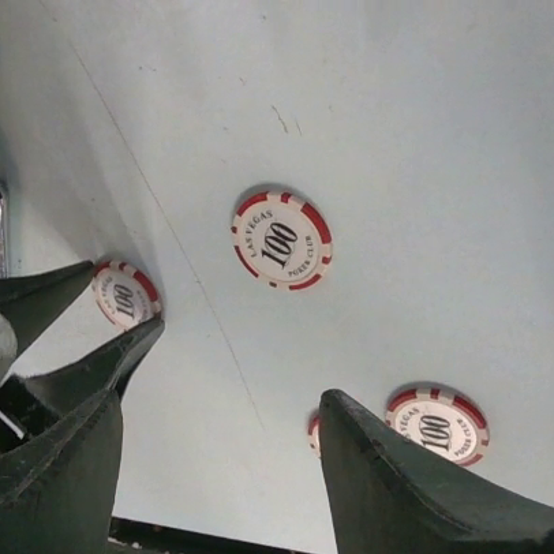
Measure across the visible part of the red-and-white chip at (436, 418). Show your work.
Physical size ≈ 3.8 cm
Opposite edges: (394, 397), (487, 443)
Size in the image = √((487 - 394)² + (443 - 397)²) = 104 px
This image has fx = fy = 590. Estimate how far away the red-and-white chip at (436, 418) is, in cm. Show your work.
Depth = focal length · physical size / size in the image = 590 · 3.8 / 104 = 21.6 cm
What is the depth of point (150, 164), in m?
0.232
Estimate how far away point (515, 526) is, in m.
0.064
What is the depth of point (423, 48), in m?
0.161
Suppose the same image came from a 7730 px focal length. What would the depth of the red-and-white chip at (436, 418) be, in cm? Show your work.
Depth = focal length · physical size / size in the image = 7730 · 3.8 / 104 = 282.4 cm
